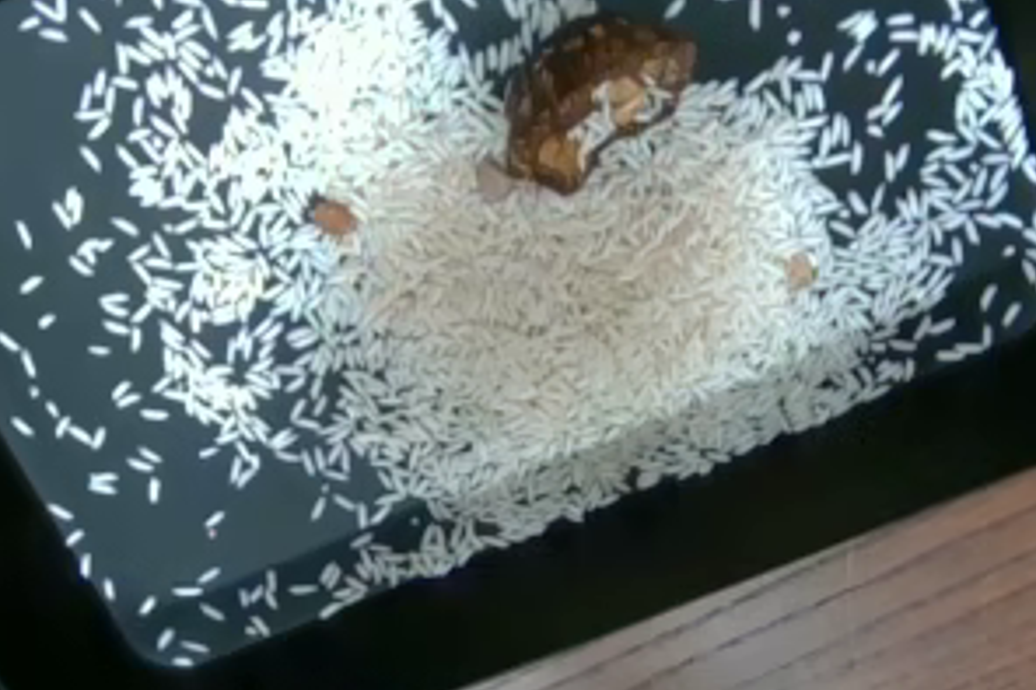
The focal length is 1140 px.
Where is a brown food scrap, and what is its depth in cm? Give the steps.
Pixel: (617, 64)
Edge pixels: (514, 171), (660, 25)
Apparent size = √((660 − 514)² + (171 − 25)²) = 206 px
True size ≈ 4.2 cm
Distance from the camera = focal length × true size / apparent size = 1140 × 4.2 / 206 = 23.2 cm
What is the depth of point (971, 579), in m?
0.292
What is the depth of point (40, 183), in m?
0.260
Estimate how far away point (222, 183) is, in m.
0.259
